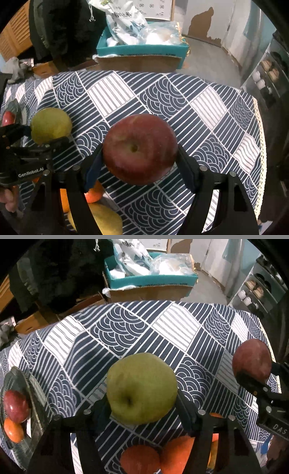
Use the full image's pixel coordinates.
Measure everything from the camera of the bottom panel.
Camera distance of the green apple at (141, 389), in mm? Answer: I'd say 79 millimetres.
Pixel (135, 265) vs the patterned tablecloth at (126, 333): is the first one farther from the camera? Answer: Yes
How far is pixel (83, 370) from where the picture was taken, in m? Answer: Approximately 0.133 metres.
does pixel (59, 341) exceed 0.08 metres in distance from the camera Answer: Yes
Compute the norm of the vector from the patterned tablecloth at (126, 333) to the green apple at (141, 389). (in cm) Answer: Close to 11.3 centimetres.
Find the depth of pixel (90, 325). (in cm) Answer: Maybe 16.0 centimetres.
